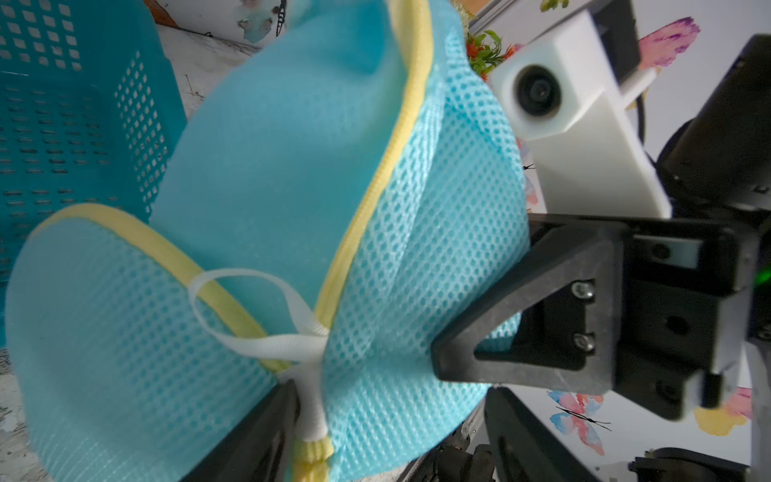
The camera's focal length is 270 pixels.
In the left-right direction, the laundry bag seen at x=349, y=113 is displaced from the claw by 12 mm to the left.
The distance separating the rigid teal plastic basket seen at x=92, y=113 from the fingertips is 402 mm.
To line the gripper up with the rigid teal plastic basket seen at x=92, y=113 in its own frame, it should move 308 mm to the left and 77 mm up.
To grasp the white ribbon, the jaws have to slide left.
